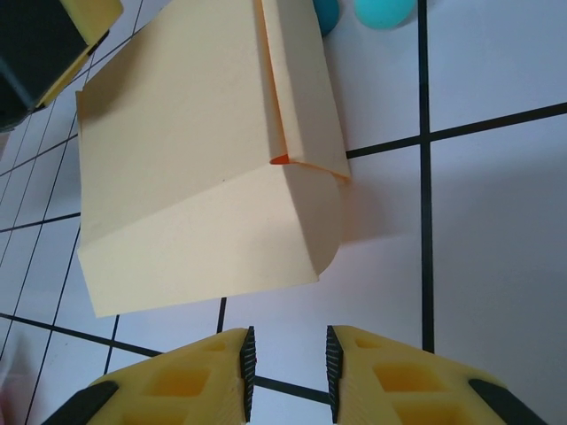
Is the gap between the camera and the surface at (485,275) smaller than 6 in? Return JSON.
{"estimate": true}

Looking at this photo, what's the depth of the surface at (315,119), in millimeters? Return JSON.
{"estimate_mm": 131}

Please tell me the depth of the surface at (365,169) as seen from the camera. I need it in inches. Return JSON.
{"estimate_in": 5.9}

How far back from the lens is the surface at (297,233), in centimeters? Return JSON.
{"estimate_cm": 11.3}

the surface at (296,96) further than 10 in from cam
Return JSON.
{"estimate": false}

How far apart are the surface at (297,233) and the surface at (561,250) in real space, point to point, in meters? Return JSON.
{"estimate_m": 0.078}

